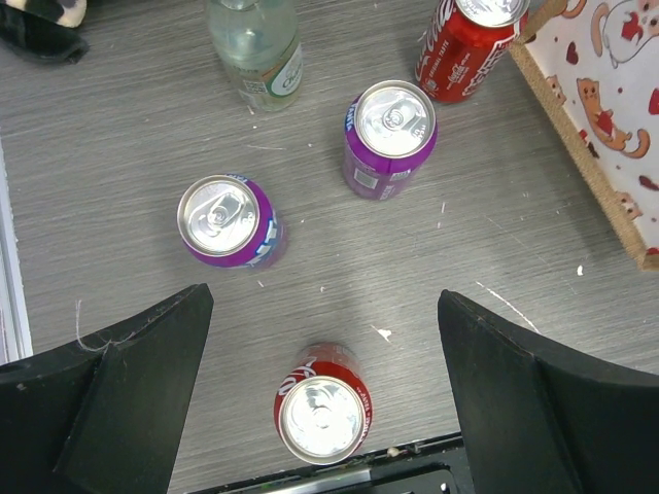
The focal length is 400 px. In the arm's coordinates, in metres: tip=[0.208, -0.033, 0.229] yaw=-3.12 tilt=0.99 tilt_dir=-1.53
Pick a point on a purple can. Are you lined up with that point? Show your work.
Purple can: pixel (392, 129)
Going straight down, the gripper lands at: (333, 293)
Error right in the picture ~ 0.040 m
Error up in the picture ~ 0.110 m
Picture right, in the arm's axes = (cos(yaw), sin(yaw)) = (cos(-3.12), sin(-3.12)) = (-1.000, -0.022)
Picture up, in the arm's axes = (-sin(yaw), cos(yaw)) = (0.022, -1.000)
Move = error right * picture right + error up * picture up = 0.040 * (-1.000, -0.022) + 0.110 * (0.022, -1.000) = (-0.038, -0.111) m
Goal = tip + move = (0.208, -0.033) + (-0.038, -0.111) = (0.170, -0.144) m
Distance to move = sqrt((-0.038)**2 + (-0.111)**2) = 0.117 m
Lined up (within 0.02 m)? 0.117 >= 0.02, so no
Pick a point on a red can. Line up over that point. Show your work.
Red can: pixel (470, 33)
Going straight down, the gripper lands at: (333, 293)
Error right in the picture ~ 0.097 m
Error up in the picture ~ 0.185 m
Picture right, in the arm's axes = (cos(yaw), sin(yaw)) = (cos(-3.12), sin(-3.12)) = (-1.000, -0.022)
Picture up, in the arm's axes = (-sin(yaw), cos(yaw)) = (0.022, -1.000)
Move = error right * picture right + error up * picture up = 0.097 * (-1.000, -0.022) + 0.185 * (0.022, -1.000) = (-0.093, -0.187) m
Goal = tip + move = (0.208, -0.033) + (-0.093, -0.187) = (0.115, -0.220) m
Distance to move = sqrt((-0.093)**2 + (-0.187)**2) = 0.209 m
Lined up before moving (within 0.02 m)? 0.209 >= 0.02, so no
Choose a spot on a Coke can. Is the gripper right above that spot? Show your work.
Coke can: pixel (323, 409)
Going straight down, the gripper lands at: (333, 293)
Error right in the picture ~ -0.004 m
Error up in the picture ~ -0.072 m
Picture right, in the arm's axes = (cos(yaw), sin(yaw)) = (cos(-3.12), sin(-3.12)) = (-1.000, -0.022)
Picture up, in the arm's axes = (-sin(yaw), cos(yaw)) = (0.022, -1.000)
Move = error right * picture right + error up * picture up = -0.004 * (-1.000, -0.022) + (-0.072) * (0.022, -1.000) = (0.002, 0.072) m
Goal = tip + move = (0.208, -0.033) + (0.002, 0.072) = (0.210, 0.039) m
Distance to move = sqrt(0.002**2 + 0.072**2) = 0.072 m
Lined up (within 0.02 m)? 0.072 >= 0.02, so no
